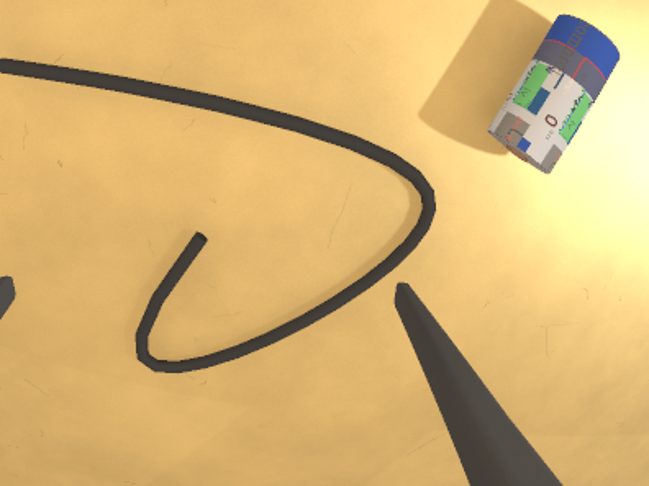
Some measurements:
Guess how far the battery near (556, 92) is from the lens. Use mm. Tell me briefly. I'd say 183mm.
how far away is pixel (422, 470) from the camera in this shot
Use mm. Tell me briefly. Maybe 307mm.
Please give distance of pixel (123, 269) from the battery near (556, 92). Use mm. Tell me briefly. Around 199mm.
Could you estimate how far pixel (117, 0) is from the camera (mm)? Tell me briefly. About 170mm from the camera.
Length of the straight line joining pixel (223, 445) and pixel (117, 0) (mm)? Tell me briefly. 234mm
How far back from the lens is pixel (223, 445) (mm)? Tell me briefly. I'd say 272mm.
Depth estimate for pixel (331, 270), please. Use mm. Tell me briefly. It's 234mm away.
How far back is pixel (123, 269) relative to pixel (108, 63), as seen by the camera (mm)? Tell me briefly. Pixel (123, 269) is 38mm farther back.
